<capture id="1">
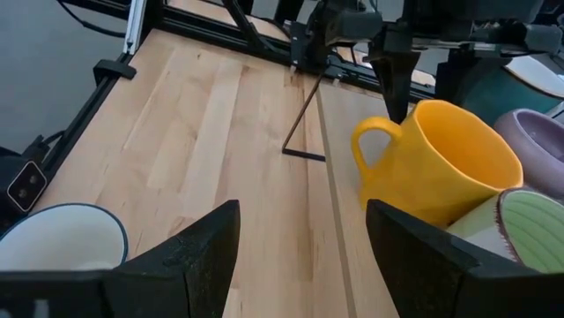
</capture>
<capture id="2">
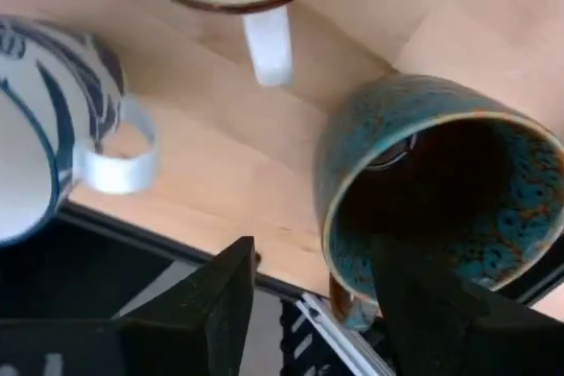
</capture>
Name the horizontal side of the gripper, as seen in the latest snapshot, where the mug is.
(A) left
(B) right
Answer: (A)
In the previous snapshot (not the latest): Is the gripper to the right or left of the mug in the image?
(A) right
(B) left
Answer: (B)
